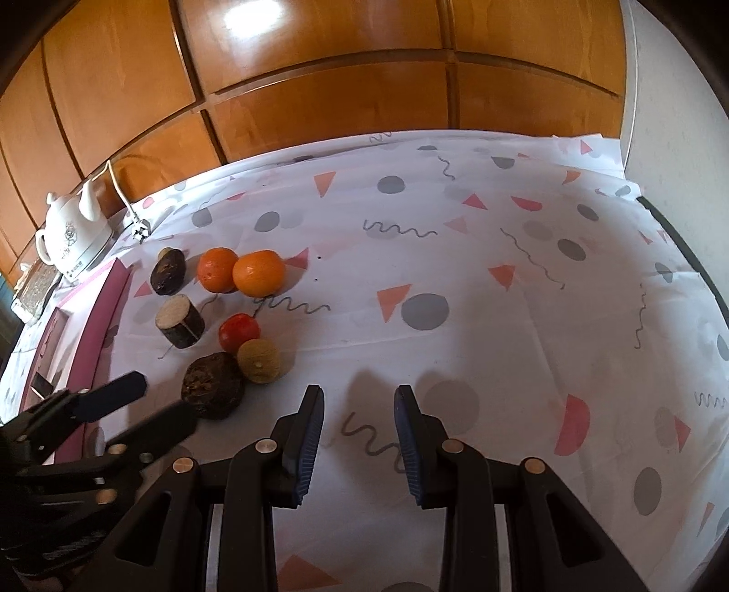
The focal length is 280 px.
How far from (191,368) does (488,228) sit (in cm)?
26.1

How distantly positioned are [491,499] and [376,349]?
0.390 feet

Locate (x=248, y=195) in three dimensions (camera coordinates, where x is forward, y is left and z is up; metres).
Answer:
(0.288, 0.128, 0.143)

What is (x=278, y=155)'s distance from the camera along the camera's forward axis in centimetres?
37.8

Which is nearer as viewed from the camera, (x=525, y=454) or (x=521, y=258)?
(x=525, y=454)

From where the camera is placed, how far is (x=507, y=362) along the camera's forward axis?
146 millimetres

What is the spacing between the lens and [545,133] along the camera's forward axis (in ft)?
1.078

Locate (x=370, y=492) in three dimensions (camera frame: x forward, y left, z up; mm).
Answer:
(115, -6, -84)

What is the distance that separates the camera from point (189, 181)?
376 millimetres

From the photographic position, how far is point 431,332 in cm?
16.8

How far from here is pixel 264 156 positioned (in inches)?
14.79

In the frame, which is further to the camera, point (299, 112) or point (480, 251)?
point (299, 112)

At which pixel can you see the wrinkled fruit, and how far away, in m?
(213, 385), 0.140 m

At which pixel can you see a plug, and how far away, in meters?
(141, 227), 0.335 meters

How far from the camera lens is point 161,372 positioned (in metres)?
0.176

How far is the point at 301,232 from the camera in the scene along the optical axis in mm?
262

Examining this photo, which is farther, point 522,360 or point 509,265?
point 509,265

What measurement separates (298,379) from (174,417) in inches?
3.03

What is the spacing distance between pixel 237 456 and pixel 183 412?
61 mm

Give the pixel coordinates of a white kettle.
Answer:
(73,237)
